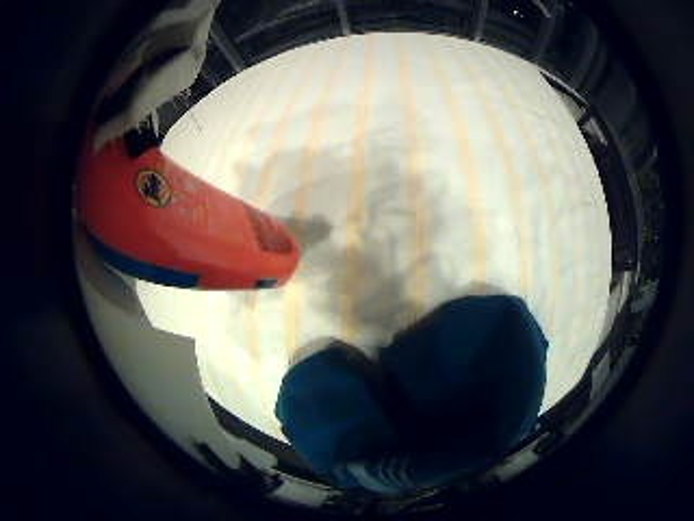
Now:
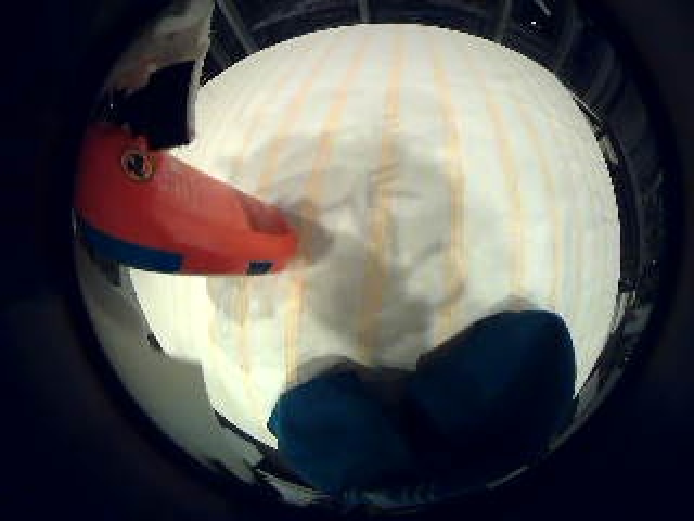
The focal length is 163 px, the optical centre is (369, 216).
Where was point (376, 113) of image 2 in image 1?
[357, 124]
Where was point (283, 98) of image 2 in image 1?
[271, 115]
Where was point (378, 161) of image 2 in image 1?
[361, 169]
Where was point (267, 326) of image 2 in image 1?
[275, 325]
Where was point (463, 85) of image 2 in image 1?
[439, 85]
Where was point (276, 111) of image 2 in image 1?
[266, 128]
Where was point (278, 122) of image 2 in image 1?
[269, 139]
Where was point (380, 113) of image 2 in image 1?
[361, 123]
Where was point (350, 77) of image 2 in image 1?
[331, 89]
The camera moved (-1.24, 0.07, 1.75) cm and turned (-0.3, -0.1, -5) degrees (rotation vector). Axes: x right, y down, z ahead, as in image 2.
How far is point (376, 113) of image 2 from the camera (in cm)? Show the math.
Same point in image 1: (357, 124)
Lens distortion: too large to triangulate
Depth: about 16.8 cm
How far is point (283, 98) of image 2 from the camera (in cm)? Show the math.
Same point in image 1: (271, 115)
Lens distortion: too large to triangulate
Depth: about 20.3 cm
